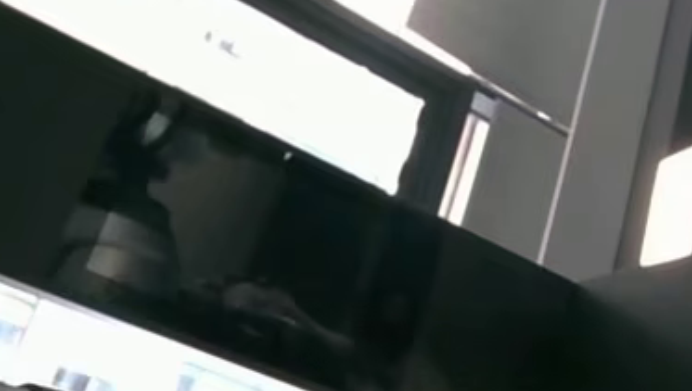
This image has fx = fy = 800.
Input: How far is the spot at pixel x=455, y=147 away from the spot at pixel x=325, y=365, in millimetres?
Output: I get 2850 mm.
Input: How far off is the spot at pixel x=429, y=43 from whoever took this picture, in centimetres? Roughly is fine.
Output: About 335 cm.
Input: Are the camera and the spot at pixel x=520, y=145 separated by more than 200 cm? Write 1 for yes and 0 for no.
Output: 1
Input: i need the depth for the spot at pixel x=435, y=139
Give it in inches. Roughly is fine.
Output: Its depth is about 128 in.
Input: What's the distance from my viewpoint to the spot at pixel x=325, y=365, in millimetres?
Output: The depth is 495 mm.
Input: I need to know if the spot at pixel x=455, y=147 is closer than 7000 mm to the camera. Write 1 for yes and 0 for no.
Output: 1
